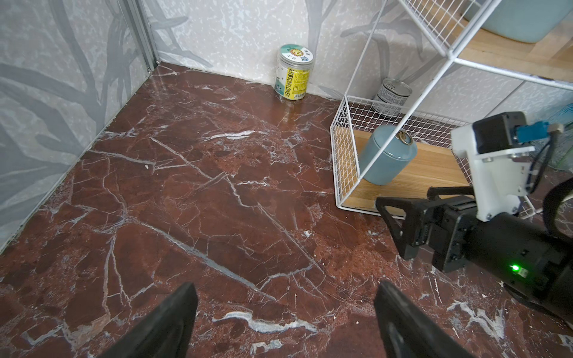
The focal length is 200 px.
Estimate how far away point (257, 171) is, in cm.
36.4
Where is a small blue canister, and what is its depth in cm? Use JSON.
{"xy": [400, 151], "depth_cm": 31.6}
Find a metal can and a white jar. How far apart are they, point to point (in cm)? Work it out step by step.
Metal can: pixel (394, 91), depth ≈ 48.7 cm
White jar: pixel (295, 56), depth ≈ 44.0 cm
Gap across the image ≈ 24.9 cm
Depth gap = 48.7 - 44.0 = 4.7 cm
Total distance = √(gap across the image² + depth gap²) = √(24.9² + 4.7²) = 25.3 cm
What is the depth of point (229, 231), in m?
0.296
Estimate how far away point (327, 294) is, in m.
0.274
